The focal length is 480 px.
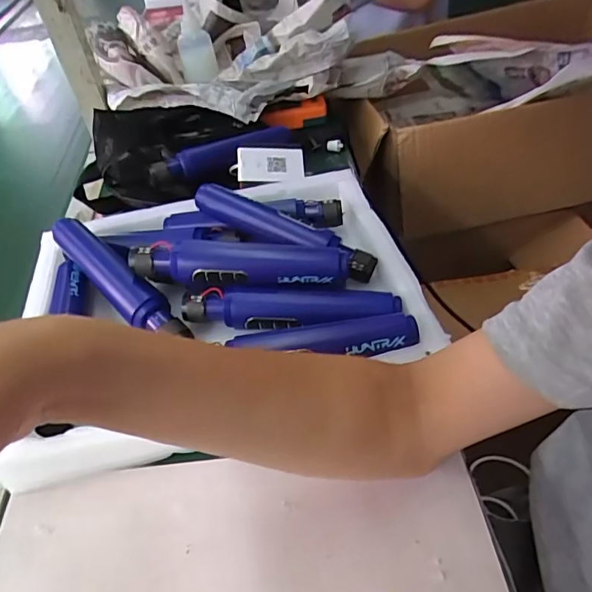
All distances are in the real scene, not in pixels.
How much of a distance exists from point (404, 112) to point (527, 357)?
0.910m

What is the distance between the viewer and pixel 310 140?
70.3cm

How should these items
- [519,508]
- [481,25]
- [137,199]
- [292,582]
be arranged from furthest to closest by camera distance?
[481,25] > [137,199] > [519,508] > [292,582]

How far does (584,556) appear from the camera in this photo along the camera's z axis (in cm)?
38.6

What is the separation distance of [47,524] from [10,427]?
22.7 centimetres

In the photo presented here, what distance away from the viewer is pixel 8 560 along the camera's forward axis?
0.331m

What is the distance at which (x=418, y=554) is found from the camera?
314mm

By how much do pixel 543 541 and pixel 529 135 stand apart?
1.845 ft

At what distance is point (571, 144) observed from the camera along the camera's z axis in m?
0.741

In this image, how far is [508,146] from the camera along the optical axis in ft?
2.400

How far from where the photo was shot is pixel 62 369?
0.604ft

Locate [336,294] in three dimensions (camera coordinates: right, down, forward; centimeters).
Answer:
(3.5, -0.1, 41.8)

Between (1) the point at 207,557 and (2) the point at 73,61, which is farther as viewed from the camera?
(2) the point at 73,61

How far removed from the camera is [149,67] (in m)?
0.837

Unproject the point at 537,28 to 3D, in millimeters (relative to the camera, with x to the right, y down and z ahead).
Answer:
(518, -572, 1056)

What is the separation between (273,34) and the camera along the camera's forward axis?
75.1 centimetres

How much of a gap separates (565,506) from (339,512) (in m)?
0.229

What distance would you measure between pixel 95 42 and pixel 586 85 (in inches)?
30.80

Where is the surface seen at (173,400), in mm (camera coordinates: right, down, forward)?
(-56, 48, 221)

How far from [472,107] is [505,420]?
0.879 meters

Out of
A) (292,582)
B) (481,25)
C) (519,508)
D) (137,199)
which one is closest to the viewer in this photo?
(292,582)

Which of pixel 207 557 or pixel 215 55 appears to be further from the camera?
pixel 215 55

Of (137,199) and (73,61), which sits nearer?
(137,199)
